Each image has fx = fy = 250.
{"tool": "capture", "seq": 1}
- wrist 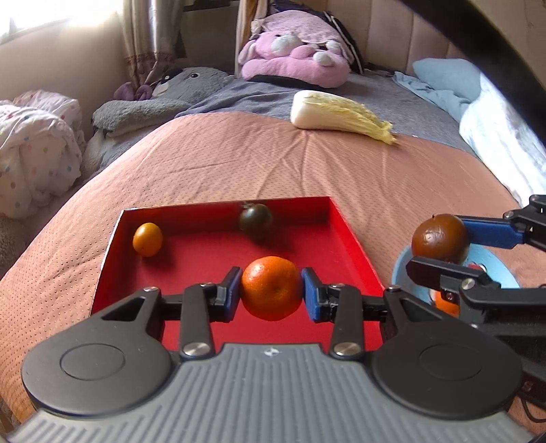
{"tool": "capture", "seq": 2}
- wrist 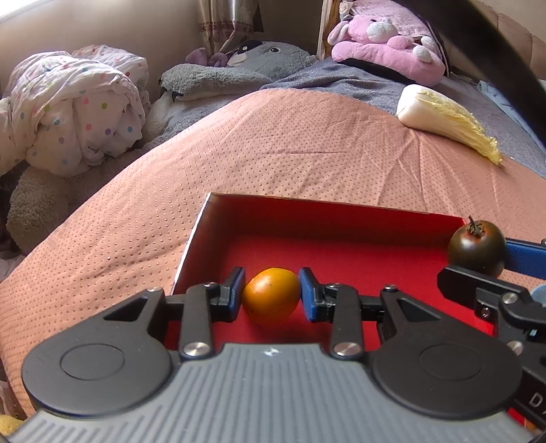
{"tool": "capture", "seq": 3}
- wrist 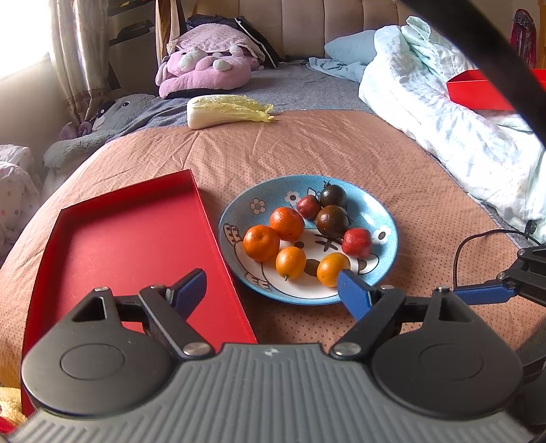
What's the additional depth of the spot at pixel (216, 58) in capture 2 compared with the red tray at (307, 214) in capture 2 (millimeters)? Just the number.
885
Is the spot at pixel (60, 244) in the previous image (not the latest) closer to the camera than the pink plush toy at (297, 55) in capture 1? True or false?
true
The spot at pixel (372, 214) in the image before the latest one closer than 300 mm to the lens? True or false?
true
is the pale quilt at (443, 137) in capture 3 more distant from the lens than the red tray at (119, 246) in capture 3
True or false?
true
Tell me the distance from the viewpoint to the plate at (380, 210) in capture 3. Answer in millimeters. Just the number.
302
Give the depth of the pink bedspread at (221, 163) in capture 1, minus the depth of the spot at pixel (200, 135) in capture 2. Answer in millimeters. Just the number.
66
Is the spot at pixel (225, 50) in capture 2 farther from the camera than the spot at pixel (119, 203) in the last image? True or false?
true
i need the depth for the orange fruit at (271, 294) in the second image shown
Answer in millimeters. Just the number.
129
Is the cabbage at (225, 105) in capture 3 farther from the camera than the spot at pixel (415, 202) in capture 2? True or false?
true
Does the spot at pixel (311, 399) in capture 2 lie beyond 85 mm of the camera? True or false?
false
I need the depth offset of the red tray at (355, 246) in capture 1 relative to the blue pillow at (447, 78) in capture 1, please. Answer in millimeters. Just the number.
-642
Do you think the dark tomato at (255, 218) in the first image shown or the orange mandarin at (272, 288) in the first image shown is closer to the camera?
orange mandarin
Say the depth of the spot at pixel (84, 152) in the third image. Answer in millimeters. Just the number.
811
